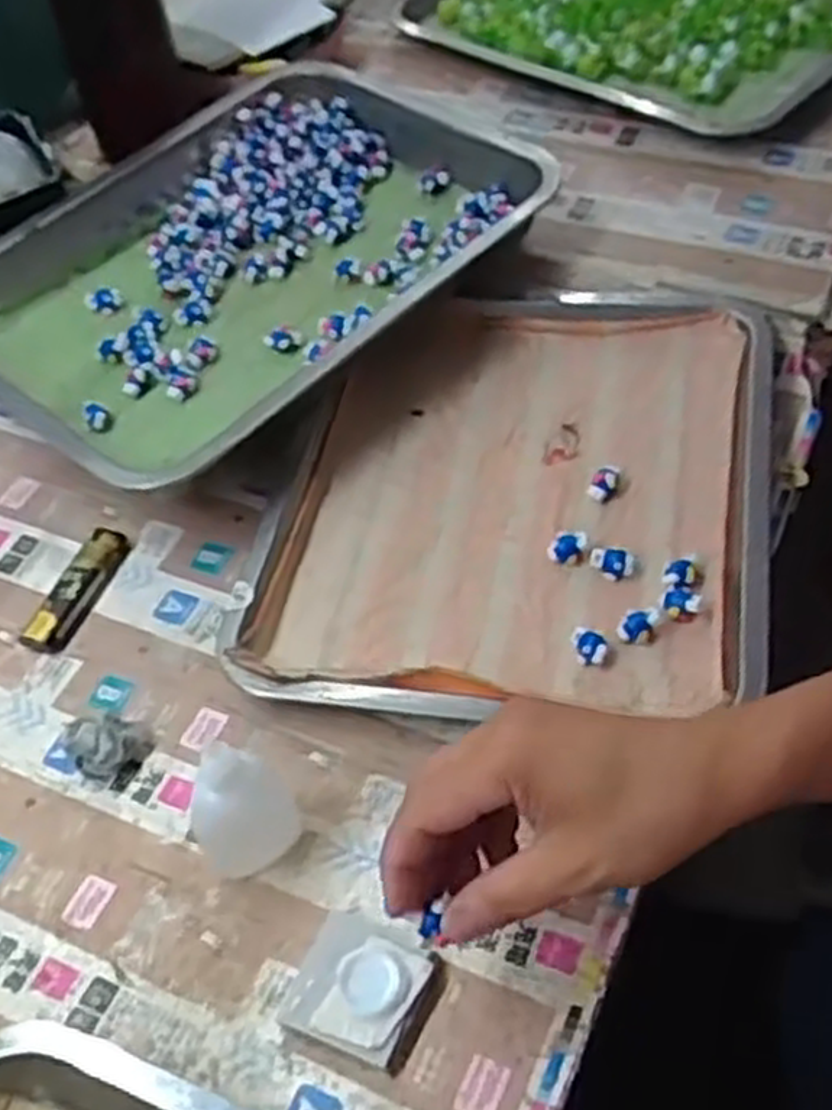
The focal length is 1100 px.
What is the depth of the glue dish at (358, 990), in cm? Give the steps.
Endpoints: (392, 924), (335, 1051)
Physical size ≈ 5.7 cm
Apparent size = sqrt((392 - 335)^2 + (1051 - 924)^2) = 139 px
Distance = focal length * physical size / apparent size = 1100 * 5.7 / 139 = 45.1 cm
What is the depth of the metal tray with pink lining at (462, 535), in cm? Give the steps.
Endpoints: (219, 637), (767, 633)
Physical size ≈ 29.7 cm
Apparent size = sqrt((767 - 219)^2 + (637 - 633)^2) = 548 px
Distance = focal length * physical size / apparent size = 1100 * 29.7 / 548 = 59.6 cm
